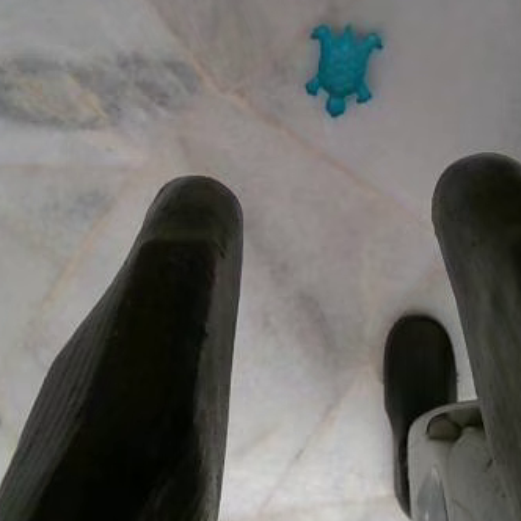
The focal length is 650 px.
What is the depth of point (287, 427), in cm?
64.7
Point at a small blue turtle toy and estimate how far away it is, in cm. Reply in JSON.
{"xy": [341, 63], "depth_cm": 65.2}
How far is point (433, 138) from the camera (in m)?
0.649
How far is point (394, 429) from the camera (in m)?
0.617
